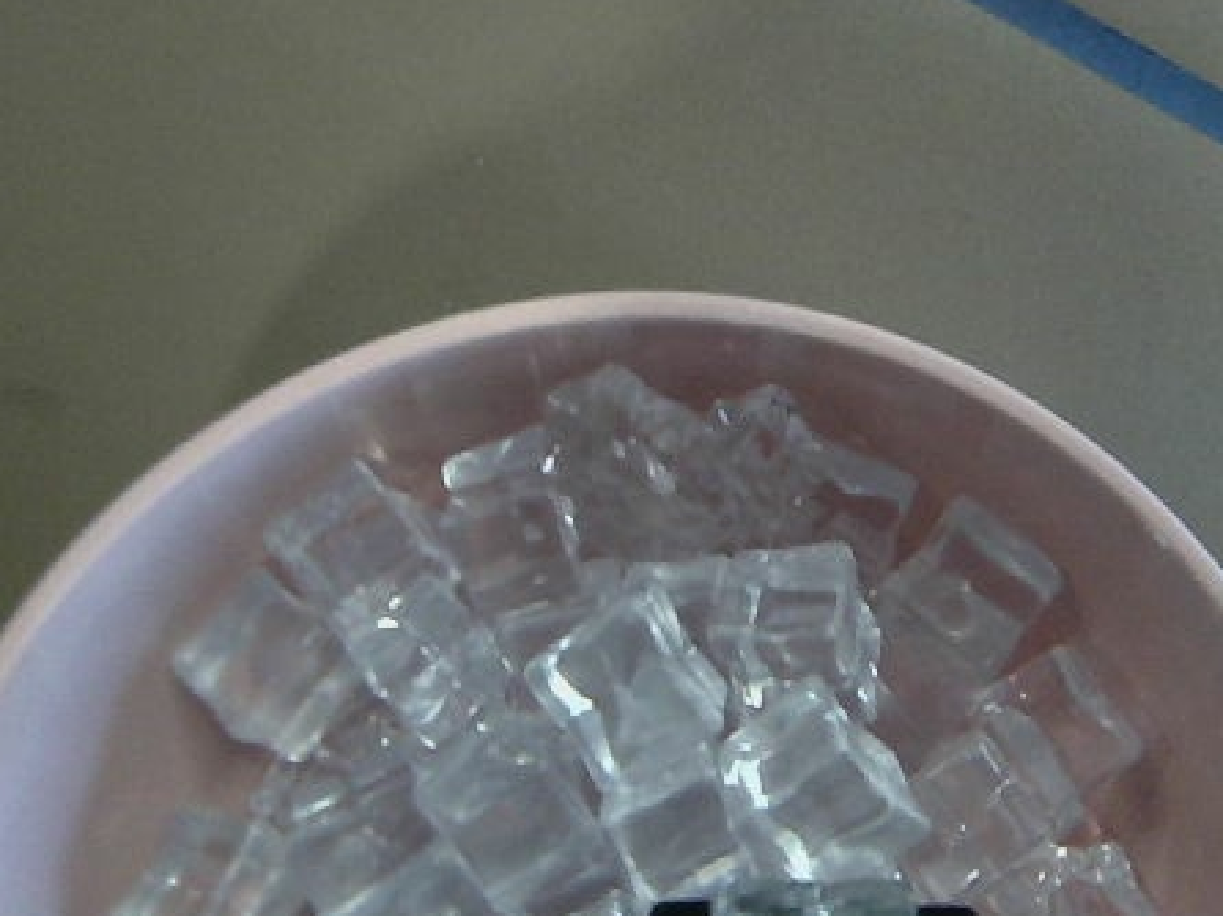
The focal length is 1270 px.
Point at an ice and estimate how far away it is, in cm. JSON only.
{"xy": [267, 667], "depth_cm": 21.5}
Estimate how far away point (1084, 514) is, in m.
0.185
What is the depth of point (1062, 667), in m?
0.218
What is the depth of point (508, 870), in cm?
20.8
